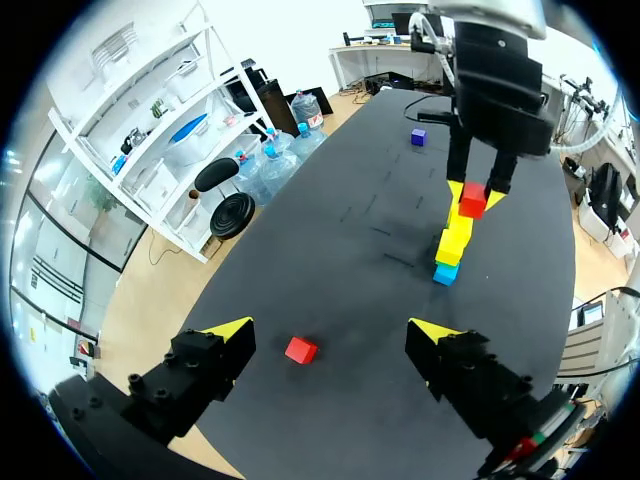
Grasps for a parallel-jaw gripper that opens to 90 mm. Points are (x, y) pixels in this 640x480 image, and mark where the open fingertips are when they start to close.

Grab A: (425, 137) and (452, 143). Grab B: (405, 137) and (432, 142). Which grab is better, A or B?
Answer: B

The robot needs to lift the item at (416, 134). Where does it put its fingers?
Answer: [[409, 137], [429, 142]]

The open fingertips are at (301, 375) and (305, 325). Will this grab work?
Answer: Yes

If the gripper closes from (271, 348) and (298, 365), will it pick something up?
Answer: No

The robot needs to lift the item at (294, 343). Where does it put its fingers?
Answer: [[296, 365], [312, 335]]

